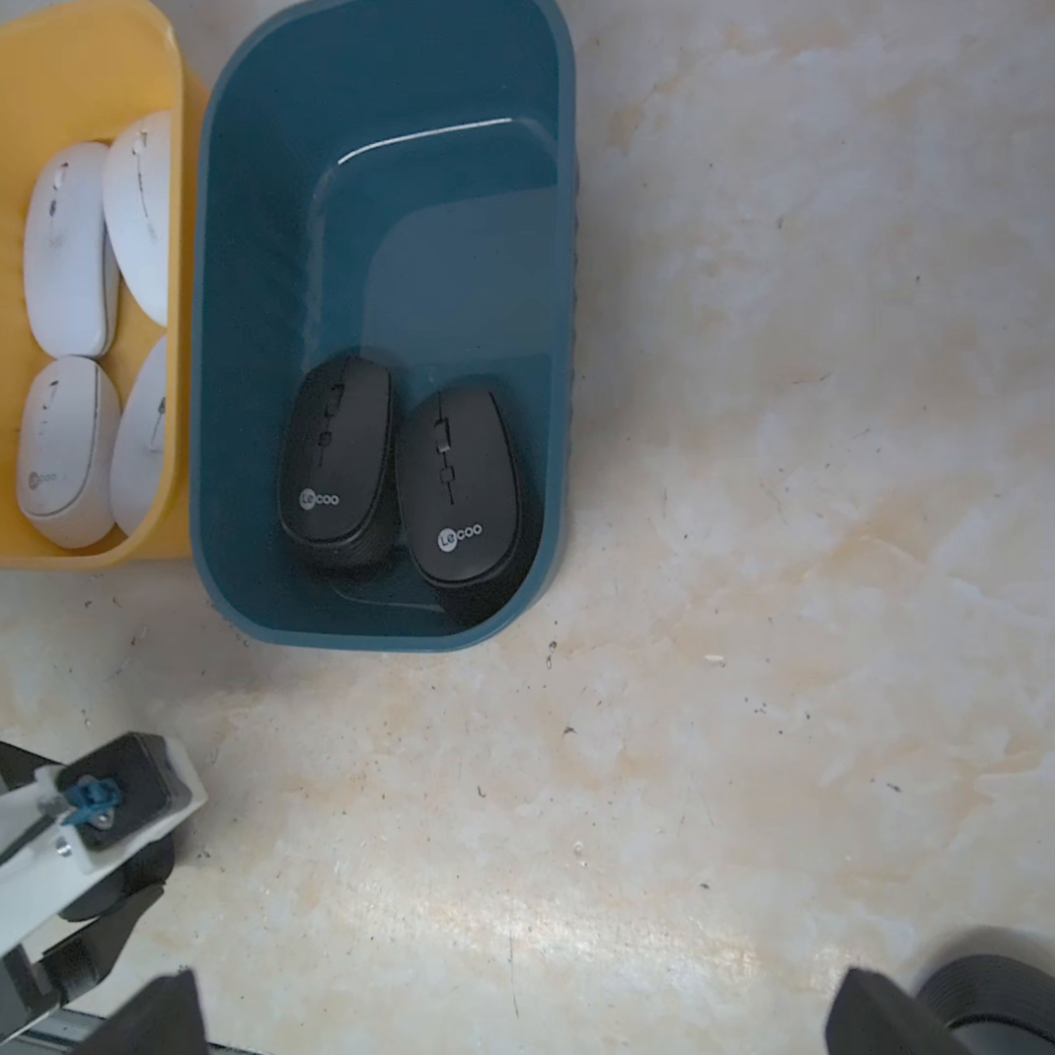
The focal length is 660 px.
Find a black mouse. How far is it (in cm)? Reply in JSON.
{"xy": [472, 518], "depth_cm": 27.7}
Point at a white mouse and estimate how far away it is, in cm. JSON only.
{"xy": [70, 280], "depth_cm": 34.8}
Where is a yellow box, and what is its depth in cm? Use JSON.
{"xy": [51, 83], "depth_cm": 33.2}
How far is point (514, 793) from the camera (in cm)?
30.7
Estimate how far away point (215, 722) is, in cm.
35.5
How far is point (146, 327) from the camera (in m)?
0.358
